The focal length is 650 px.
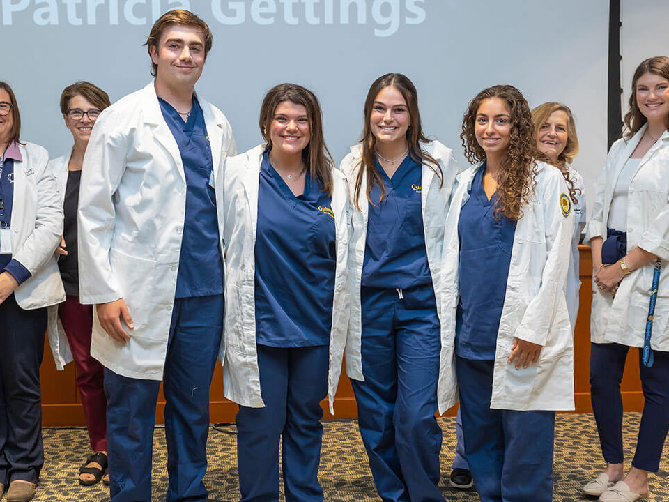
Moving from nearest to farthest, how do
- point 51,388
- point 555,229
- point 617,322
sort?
point 555,229, point 617,322, point 51,388

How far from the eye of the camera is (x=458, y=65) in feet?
11.6

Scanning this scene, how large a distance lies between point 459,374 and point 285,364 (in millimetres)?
608

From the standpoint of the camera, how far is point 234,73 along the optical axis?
343cm

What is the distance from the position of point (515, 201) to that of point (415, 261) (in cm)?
38

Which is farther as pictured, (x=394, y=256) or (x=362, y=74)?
(x=362, y=74)

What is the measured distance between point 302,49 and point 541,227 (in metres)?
1.89

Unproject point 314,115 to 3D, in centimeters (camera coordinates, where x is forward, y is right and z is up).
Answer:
(221, -7, 46)

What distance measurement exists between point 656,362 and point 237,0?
8.62ft

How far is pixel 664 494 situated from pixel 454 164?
1587mm

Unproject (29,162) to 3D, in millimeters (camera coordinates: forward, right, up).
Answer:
(2636, -1250, 364)

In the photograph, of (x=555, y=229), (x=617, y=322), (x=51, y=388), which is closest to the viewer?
(x=555, y=229)

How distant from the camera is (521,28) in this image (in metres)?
3.53

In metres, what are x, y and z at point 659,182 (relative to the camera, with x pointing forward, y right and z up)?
(2.46, 1.22, 0.26)

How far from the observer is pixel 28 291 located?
101 inches

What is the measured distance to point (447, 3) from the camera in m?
3.50

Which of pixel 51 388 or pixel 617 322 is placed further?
pixel 51 388

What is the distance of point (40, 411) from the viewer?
2.63 metres

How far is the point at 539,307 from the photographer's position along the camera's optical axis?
2077 mm

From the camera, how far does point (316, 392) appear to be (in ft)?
7.33

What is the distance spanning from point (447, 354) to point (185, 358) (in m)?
0.90

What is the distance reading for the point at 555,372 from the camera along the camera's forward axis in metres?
2.14

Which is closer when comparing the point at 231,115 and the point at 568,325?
the point at 568,325
